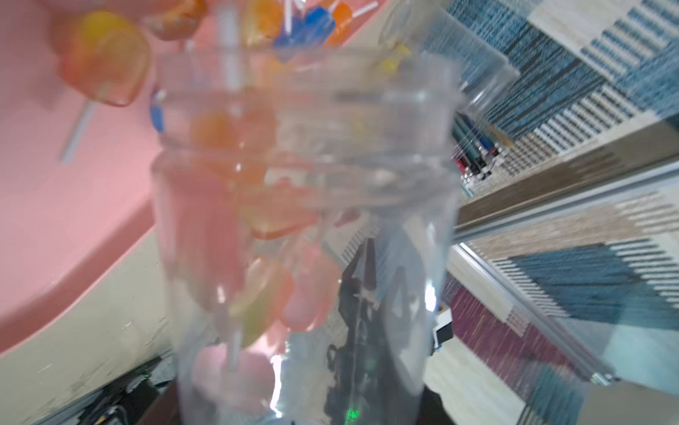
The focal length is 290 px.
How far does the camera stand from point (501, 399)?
0.965m

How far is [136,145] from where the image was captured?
0.105m

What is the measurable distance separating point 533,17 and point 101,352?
26.22 inches

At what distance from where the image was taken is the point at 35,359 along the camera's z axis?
0.161 m

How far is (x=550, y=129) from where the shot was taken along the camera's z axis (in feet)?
1.863

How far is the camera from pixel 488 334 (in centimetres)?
98.9

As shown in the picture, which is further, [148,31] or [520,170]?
[520,170]

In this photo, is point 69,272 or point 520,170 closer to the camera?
point 69,272

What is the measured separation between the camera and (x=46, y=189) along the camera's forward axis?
0.085 meters

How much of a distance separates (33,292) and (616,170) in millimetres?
748

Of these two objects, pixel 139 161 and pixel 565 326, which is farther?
pixel 565 326

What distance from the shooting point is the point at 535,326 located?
1046mm

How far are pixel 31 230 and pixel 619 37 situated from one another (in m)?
0.616

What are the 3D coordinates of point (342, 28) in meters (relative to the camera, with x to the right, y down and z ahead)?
(0.001, -0.103, 0.169)

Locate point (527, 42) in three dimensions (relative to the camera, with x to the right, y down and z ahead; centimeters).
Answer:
(29.1, -25.1, 48.5)

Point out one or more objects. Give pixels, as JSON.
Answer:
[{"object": "jar", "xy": [303, 212]}]

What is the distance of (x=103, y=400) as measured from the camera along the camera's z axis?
38.2 cm

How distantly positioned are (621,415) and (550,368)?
17.5 cm
